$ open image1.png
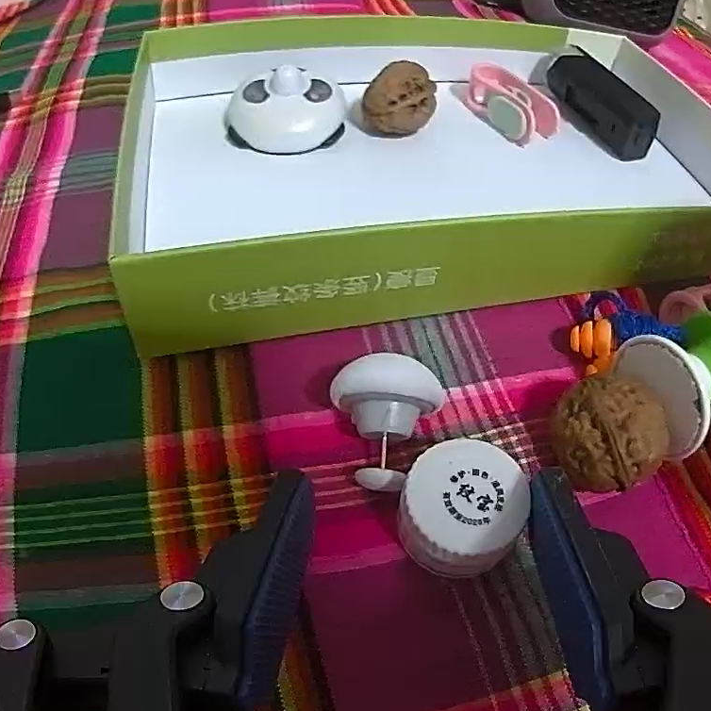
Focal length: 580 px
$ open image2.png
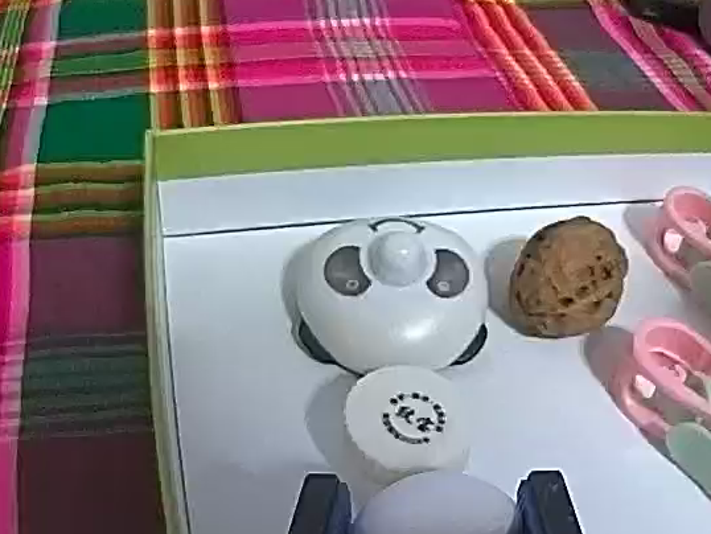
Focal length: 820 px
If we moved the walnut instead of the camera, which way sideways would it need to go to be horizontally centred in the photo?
left

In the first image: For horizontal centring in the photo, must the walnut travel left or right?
left

